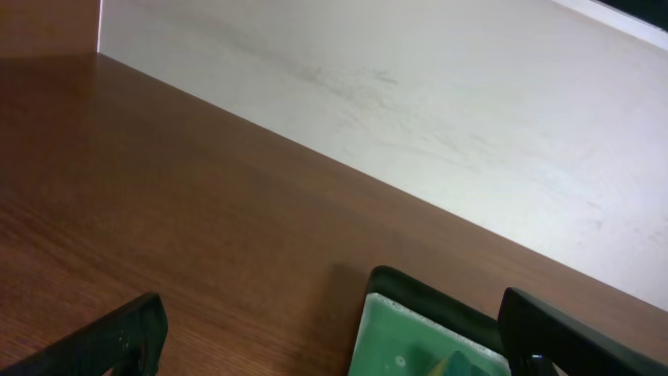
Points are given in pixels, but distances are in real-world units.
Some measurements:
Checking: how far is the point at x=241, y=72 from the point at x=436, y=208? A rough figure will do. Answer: about 44 centimeters
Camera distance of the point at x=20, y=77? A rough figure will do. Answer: about 46 centimeters
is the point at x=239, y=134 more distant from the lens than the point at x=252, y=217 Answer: yes
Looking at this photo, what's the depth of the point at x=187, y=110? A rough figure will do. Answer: about 58 centimeters
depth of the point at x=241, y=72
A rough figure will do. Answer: about 61 centimeters
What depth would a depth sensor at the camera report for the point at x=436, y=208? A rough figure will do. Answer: about 64 centimeters
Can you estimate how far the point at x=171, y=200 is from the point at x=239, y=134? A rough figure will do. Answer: about 23 centimeters
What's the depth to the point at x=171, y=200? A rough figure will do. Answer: about 37 centimeters
